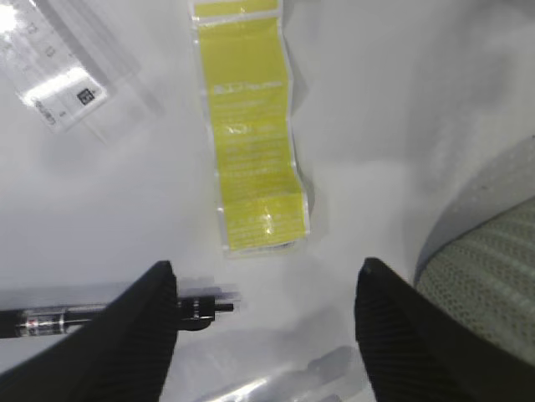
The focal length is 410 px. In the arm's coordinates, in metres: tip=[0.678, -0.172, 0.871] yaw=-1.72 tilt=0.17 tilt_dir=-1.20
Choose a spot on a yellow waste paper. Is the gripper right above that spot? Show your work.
Yellow waste paper: pixel (251, 142)
Where the gripper would land: (243, 203)
Error right in the image ≈ 0.006 m
Error up in the image ≈ 0.020 m
Image right, in the arm's axes = (cos(yaw), sin(yaw)) = (cos(-1.72), sin(-1.72)) = (-0.149, -0.989)
Image up, in the arm's axes = (-sin(yaw), cos(yaw)) = (0.989, -0.149)
Move = error right × image right + error up × image up = 0.006 × (-0.149, -0.989) + 0.020 × (0.989, -0.149) = (0.019, -0.009) m
Goal = tip + move = (0.678, -0.172) + (0.019, -0.009) = (0.697, -0.181) m
Distance to move = √(0.019² + (-0.009)²) = 0.021 m
Lined up (within 0.02 m)? 0.021 ≥ 0.02, so no
